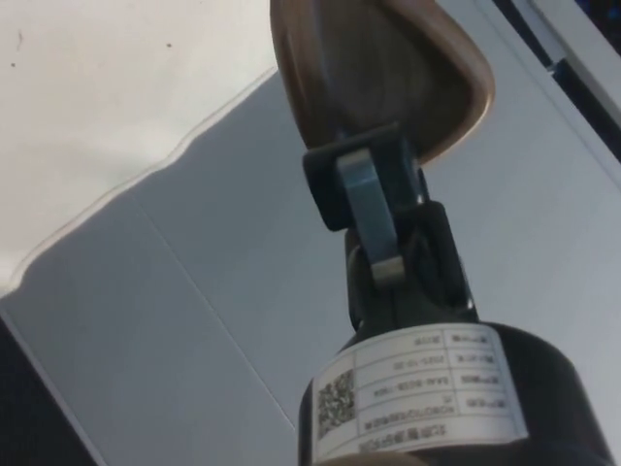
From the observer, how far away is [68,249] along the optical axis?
1.25 metres

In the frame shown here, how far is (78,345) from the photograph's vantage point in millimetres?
1247

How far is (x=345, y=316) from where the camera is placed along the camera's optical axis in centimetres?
111.5

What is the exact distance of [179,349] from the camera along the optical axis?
119.2cm

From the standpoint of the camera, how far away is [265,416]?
1.16 meters

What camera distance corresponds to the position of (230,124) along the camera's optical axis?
45.56 inches

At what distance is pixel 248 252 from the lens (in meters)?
1.16

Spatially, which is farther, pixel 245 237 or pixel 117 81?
pixel 245 237

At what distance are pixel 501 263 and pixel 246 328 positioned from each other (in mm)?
494

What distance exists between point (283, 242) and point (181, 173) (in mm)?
252

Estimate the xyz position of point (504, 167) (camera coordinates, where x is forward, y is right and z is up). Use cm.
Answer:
(105.6, 34.1, 13.5)

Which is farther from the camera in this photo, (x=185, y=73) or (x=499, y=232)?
(x=499, y=232)

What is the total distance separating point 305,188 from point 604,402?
0.65 metres

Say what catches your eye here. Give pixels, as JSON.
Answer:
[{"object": "cup", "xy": [378, 68]}]

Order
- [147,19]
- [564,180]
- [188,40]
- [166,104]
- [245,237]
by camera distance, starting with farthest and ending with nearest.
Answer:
[245,237] > [564,180] > [166,104] > [188,40] > [147,19]

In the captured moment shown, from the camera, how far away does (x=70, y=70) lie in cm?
38.8

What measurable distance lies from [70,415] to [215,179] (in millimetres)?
586

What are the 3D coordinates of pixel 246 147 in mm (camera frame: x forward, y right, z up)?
(1152, -128, 188)
